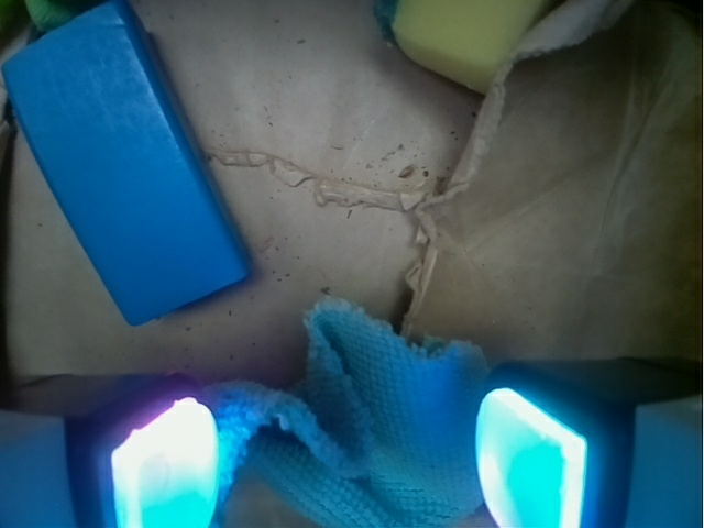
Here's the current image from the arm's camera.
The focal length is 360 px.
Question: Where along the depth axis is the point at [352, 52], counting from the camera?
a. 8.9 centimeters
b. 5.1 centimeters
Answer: a.

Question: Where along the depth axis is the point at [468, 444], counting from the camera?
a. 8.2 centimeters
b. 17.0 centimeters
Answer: a.

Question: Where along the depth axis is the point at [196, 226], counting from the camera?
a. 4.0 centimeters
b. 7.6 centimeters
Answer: b.

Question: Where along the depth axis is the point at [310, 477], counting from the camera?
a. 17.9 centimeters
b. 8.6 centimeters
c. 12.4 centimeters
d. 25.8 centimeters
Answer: b.

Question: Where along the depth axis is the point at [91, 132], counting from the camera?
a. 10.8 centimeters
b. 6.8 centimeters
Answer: b.

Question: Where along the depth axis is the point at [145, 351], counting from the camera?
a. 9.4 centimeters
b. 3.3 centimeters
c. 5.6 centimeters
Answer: a.

